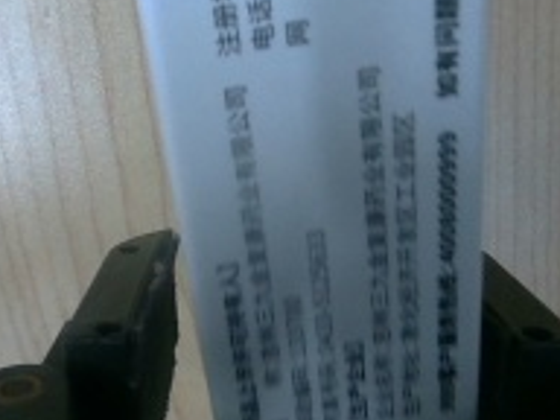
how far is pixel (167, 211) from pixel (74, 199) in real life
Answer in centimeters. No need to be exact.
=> 2
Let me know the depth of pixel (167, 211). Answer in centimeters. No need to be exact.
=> 15
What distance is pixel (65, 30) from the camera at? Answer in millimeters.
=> 137
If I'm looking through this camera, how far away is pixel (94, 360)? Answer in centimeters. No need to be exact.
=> 7
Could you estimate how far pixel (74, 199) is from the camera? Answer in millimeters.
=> 150
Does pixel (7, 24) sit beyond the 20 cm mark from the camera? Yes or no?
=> No.
